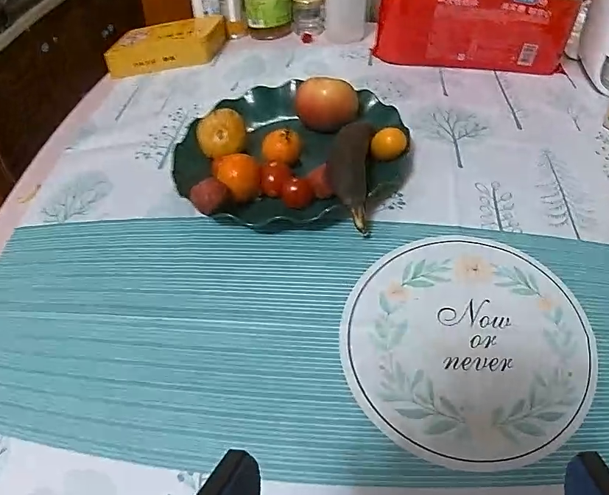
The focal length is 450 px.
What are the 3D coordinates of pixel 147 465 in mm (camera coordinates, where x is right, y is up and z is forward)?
(-119, -145, 282)

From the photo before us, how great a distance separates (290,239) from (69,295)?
21.9 cm

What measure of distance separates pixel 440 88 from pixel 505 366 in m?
0.41

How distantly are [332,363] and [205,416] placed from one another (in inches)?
3.97

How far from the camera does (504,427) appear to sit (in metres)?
0.27

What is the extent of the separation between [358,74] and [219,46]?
0.25m

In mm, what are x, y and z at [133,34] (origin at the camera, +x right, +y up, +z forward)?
(-315, 382, 700)

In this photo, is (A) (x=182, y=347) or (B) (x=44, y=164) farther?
(B) (x=44, y=164)

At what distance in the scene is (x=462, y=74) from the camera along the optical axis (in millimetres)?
600

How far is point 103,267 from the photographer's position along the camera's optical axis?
40.8 cm

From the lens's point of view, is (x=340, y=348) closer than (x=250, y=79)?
Yes

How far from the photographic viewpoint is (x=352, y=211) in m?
0.38

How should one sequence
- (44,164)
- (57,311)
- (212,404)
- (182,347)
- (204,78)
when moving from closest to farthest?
(212,404) → (182,347) → (57,311) → (44,164) → (204,78)

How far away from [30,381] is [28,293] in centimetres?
10.2

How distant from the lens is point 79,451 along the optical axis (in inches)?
11.51

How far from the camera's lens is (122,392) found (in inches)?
12.66

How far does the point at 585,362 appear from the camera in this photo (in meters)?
0.30

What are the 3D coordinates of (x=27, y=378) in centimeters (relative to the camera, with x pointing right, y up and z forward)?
(-25.4, -9.8, 33.9)

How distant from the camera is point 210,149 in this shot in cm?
45.5

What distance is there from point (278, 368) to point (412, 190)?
221mm

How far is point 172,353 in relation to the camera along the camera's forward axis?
13.35 inches

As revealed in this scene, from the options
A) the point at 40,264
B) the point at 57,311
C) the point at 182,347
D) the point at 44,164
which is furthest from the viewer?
the point at 44,164

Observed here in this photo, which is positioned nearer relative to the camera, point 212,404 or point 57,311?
point 212,404
